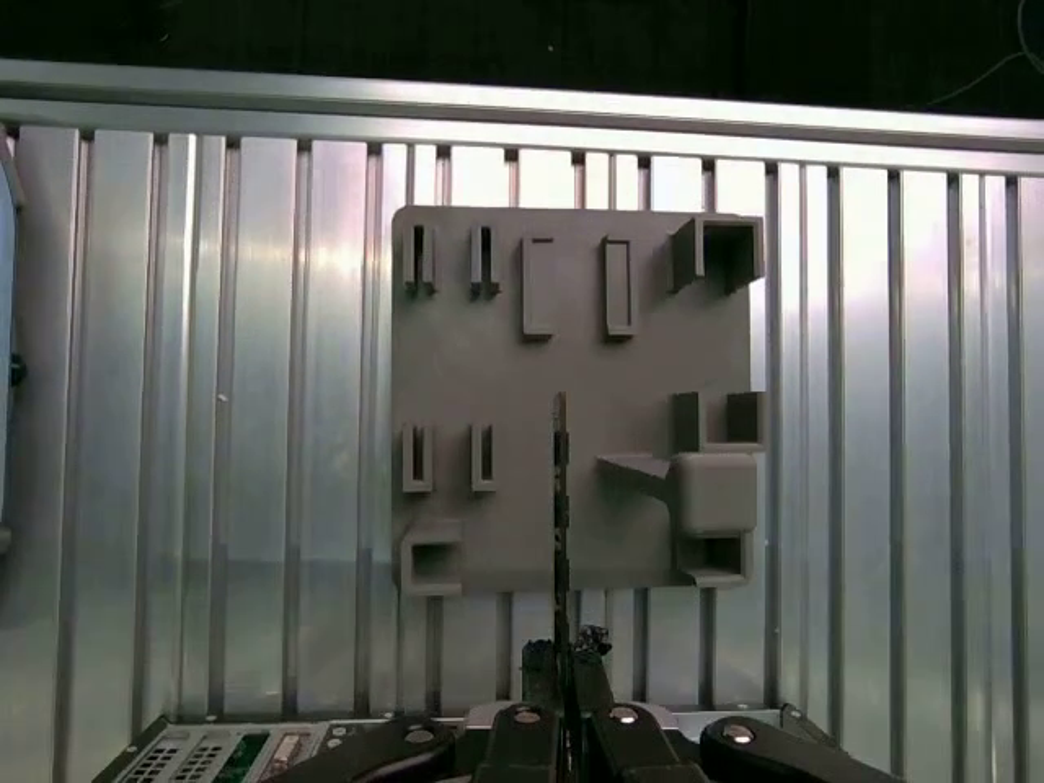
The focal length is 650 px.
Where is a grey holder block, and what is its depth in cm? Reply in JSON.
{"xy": [433, 545], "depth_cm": 34.5}
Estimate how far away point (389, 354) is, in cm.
36.4
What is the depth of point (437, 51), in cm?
118.0
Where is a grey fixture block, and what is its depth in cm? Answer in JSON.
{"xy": [557, 300], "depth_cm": 36.8}
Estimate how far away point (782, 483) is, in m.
0.383
